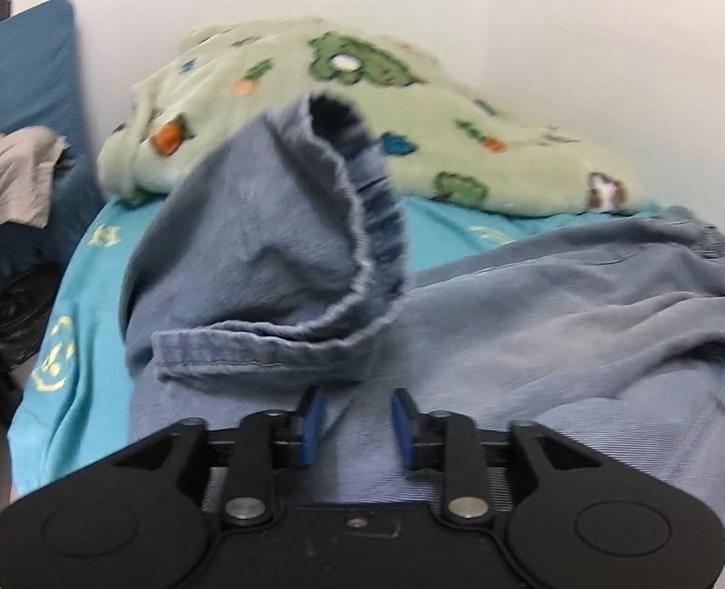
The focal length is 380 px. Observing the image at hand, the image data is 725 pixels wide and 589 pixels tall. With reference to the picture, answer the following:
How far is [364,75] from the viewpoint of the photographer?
1.660 ft

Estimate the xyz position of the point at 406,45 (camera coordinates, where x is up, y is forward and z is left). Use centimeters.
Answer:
(68.3, 86.7, -12.3)

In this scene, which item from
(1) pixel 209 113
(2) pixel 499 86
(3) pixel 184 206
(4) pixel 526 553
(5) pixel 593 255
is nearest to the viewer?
(4) pixel 526 553

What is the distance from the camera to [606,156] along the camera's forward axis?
0.559 meters

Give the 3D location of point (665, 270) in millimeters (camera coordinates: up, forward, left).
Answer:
(28, 304, -321)

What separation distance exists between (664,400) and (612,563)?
0.654 ft

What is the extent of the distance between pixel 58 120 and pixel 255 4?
60.1cm

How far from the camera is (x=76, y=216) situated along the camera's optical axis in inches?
24.44

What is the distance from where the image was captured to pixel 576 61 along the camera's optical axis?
0.741 metres

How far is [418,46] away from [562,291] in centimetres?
95.6

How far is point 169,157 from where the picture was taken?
16.24 inches

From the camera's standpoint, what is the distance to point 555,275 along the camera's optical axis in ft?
0.919

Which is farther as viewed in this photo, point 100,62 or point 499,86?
point 499,86

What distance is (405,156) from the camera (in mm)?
461

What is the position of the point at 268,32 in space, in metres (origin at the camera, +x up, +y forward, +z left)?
(0.481, 0.554, 0.168)

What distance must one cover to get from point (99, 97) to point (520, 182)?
3.430 feet

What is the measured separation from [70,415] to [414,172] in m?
0.437

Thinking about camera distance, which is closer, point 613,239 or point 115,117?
point 613,239

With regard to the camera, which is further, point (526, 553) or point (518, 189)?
point (518, 189)

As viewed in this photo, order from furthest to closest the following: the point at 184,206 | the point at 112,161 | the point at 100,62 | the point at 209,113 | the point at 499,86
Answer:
1. the point at 499,86
2. the point at 100,62
3. the point at 209,113
4. the point at 112,161
5. the point at 184,206

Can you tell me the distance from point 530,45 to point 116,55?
1173 mm

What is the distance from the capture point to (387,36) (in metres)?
0.930

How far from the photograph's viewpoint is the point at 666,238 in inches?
13.44
